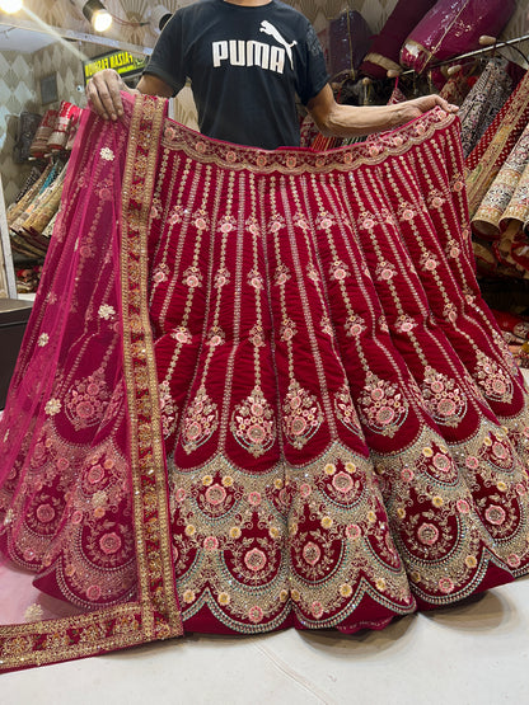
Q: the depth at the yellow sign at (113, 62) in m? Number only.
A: 4.20
